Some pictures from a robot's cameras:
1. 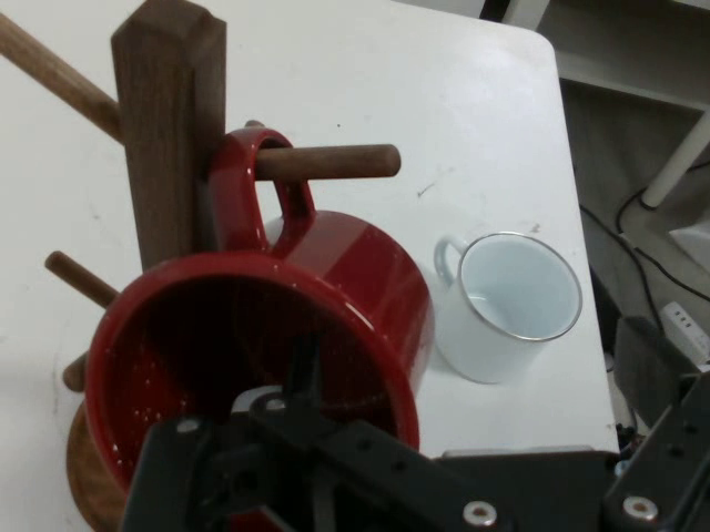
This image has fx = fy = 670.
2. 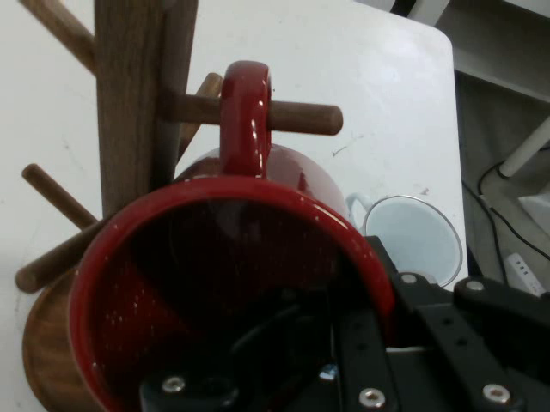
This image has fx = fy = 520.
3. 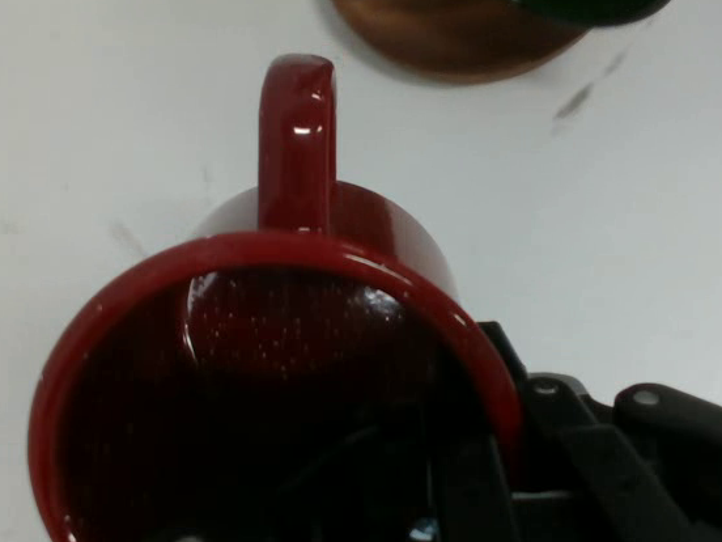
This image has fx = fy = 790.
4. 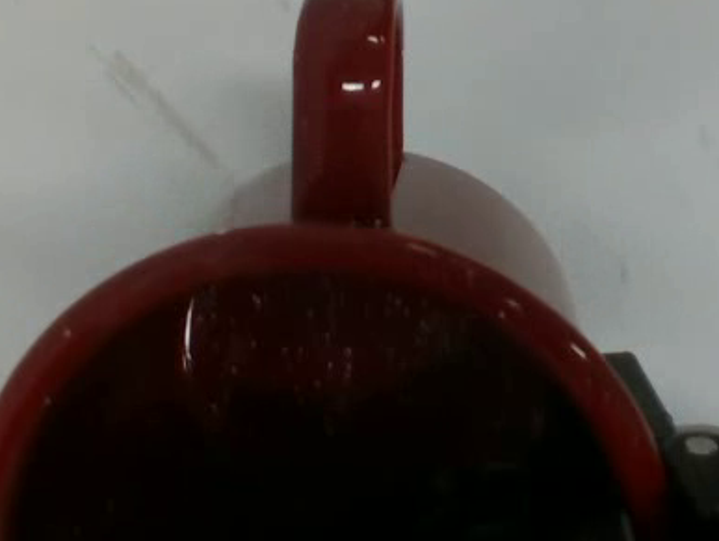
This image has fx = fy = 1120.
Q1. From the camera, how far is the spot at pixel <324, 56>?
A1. 14.5 centimetres

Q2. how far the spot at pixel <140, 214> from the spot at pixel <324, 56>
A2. 14.0 centimetres

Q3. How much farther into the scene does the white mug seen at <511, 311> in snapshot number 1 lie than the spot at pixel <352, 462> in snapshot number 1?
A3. 38.0 centimetres

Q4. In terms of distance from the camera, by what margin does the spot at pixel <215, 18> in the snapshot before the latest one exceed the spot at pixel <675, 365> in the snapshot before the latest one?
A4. 5.5 centimetres

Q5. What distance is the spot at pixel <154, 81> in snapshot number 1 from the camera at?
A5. 17.3 centimetres

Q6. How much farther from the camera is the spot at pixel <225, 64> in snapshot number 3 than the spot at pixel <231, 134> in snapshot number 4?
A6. 10.6 centimetres

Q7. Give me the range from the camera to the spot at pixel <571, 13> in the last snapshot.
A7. 25.4 centimetres

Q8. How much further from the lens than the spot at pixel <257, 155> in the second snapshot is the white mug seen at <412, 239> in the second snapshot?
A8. 30.2 centimetres

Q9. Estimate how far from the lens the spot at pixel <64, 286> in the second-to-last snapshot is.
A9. 36.8 centimetres

